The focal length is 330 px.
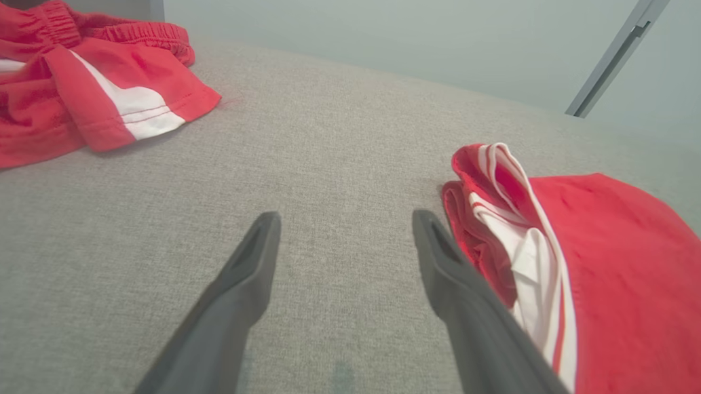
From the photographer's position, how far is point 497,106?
42.2 cm

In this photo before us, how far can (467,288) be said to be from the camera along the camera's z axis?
0.249 feet

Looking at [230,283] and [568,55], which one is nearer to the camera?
[230,283]

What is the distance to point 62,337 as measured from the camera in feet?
0.473

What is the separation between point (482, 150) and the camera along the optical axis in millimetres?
217

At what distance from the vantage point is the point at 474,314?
0.072 m

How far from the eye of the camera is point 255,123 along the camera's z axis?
0.267 m

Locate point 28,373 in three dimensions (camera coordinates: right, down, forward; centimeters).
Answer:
(-13.1, 7.2, 13.4)

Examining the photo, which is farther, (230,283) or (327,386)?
(327,386)

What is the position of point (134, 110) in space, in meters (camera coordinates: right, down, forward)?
(-0.140, -0.056, 0.211)

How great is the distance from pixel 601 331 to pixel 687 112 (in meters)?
0.999

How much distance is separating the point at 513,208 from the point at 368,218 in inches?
3.55

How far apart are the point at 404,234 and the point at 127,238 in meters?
0.157

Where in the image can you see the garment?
(630, 291)

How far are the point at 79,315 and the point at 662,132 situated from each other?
1.195 metres

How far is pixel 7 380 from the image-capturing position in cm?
13.1

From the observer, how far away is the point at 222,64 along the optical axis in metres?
0.340

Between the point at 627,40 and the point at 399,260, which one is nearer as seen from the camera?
the point at 399,260
